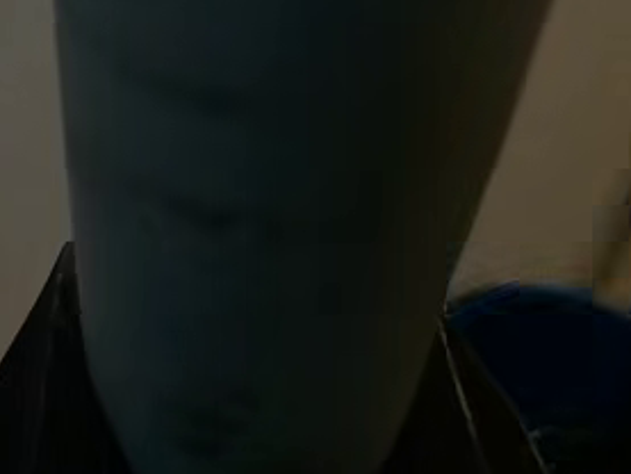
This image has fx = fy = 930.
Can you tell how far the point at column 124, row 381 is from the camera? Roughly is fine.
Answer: Close to 6 centimeters.
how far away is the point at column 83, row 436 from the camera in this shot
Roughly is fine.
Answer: It's roughly 7 centimeters from the lens.
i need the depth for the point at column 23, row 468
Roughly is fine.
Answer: About 6 centimeters.
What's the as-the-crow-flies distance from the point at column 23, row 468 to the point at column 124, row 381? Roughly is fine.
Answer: Estimated: 1 centimeter.
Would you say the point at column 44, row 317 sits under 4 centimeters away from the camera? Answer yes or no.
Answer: No.
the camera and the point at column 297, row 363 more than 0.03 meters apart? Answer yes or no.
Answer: Yes.
